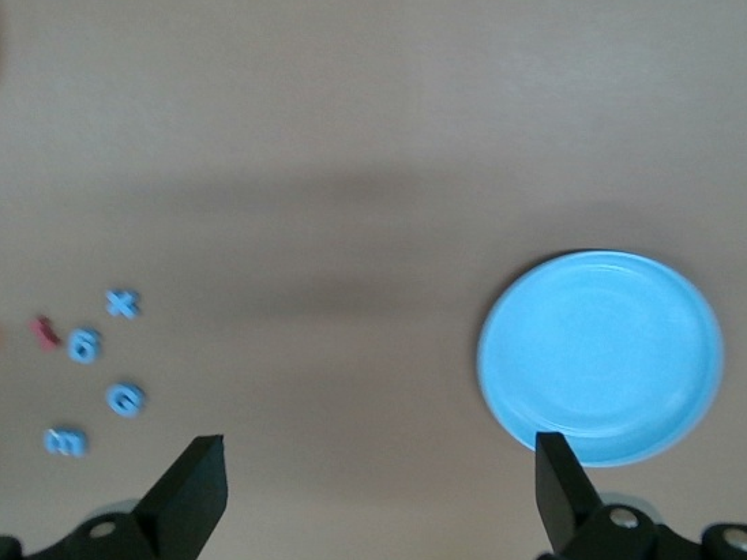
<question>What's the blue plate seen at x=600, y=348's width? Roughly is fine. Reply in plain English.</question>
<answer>Side to side, the width of the blue plate seen at x=600, y=348 is about 200 millimetres.</answer>
